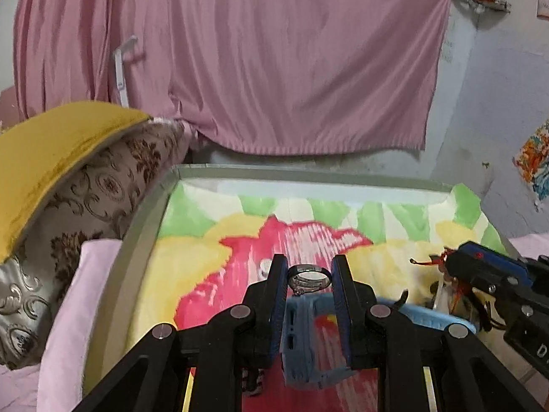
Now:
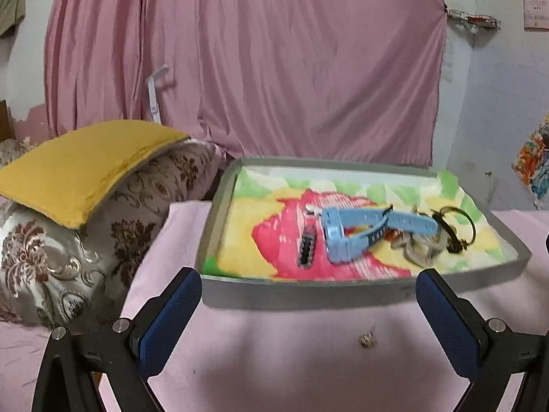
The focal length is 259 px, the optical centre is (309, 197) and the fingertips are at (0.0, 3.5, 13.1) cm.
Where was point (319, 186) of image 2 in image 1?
[289, 210]
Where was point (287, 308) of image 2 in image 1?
out of view
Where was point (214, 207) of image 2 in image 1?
[119, 265]
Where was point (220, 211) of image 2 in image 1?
[131, 268]
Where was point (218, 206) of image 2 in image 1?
[127, 261]
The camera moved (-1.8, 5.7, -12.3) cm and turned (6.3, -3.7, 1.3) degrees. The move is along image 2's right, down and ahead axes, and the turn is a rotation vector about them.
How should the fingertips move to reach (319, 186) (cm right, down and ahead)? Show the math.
In image 1: (289, 210)
Lens distortion: small
Without the rotation = (289, 210) rotated by (-6.3, 3.7, -1.3) degrees = (306, 239)
Parallax in y = 239 - 186 = 53 px
Pixels from centre = 239 - 197 = 42 px
Depth = (focal length · move down - pixels from centre · move ahead) / parallax = (259 · 5.7 - 42 · (-12.3)) / 53 = (1476.3 - (-516.6)) / 53 = 1992.9 / 53 = 37.6 cm
Right of the camera = (x - centre x) · depth / focal length = (319 - 309) · 37.6 / 259 = 1.5 cm
Down from the camera = (y - centre y) · depth / focal length = (186 - 197) · 37.6 / 259 = -1.6 cm
From the fingertips = (right, down, depth) - fingertips = (1.5, -1.6, 37.6) - (0.0, 3.5, 13.1) = (1.5, -5.1, 24.5) cm
Between the fingers? no
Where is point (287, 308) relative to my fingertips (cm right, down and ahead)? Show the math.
In image 1: out of view, so can't triangulate
Estimated depth ≈ 18.1 cm
Right of the camera ≈ -1.7 cm
Down from the camera ≈ 8.3 cm
From the fingertips = (right, down, depth) - fingertips = (-1.7, 8.3, 18.1) - (0.0, 3.5, 13.1) = (-1.7, 4.8, 5.0) cm
Between the fingers? no
